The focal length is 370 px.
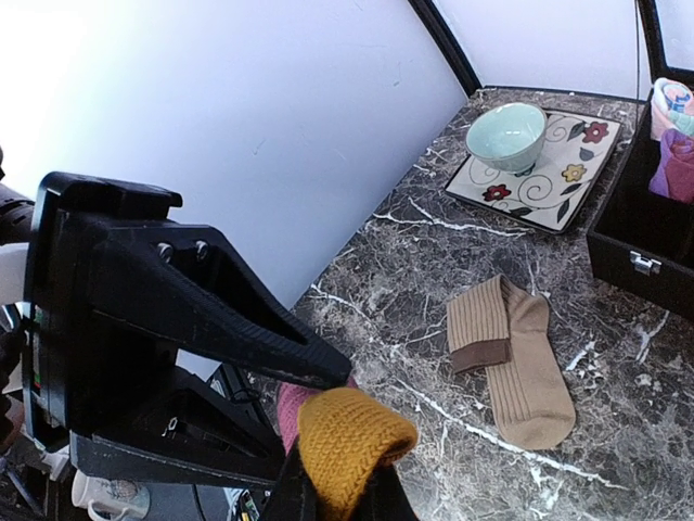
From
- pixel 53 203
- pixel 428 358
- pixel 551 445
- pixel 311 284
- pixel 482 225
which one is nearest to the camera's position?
pixel 53 203

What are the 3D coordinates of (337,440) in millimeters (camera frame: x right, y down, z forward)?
(0, 36, 68)

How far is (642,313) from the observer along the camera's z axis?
10.79 inches

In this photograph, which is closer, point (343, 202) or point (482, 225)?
point (482, 225)

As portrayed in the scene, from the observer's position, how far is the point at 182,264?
113mm

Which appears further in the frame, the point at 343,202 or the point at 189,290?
the point at 343,202

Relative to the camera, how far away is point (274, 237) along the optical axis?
626mm

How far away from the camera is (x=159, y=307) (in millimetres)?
84

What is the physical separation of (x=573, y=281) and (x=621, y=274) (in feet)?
0.21

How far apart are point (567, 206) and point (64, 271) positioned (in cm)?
46.5

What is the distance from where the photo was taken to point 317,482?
0.07 meters

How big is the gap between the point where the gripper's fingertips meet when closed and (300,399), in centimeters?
1.8

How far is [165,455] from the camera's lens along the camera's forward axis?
0.300ft

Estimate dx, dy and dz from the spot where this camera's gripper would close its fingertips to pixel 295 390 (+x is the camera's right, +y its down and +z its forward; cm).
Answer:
(-1.3, -1.2, 1.6)

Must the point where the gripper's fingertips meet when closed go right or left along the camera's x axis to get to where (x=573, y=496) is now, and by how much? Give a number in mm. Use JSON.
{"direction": "right", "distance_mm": 203}

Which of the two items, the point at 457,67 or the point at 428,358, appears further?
the point at 457,67

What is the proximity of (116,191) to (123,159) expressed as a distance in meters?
0.47

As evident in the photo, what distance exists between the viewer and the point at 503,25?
504mm

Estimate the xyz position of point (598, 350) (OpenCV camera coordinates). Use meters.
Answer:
(0.251, 0.085, 0.289)

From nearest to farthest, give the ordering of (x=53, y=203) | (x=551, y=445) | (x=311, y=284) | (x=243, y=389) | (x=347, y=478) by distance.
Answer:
(x=347, y=478)
(x=53, y=203)
(x=551, y=445)
(x=243, y=389)
(x=311, y=284)

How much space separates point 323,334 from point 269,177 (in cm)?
26.4

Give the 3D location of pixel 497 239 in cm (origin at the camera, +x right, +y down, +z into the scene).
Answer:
(20.5, -2.8, 44.4)

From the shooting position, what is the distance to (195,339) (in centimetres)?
8.6

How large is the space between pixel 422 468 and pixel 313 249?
0.43m

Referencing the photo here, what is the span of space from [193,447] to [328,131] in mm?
578

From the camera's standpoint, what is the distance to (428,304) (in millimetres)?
458

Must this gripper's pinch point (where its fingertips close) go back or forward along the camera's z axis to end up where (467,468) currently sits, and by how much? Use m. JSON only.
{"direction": "back", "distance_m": 0.017}
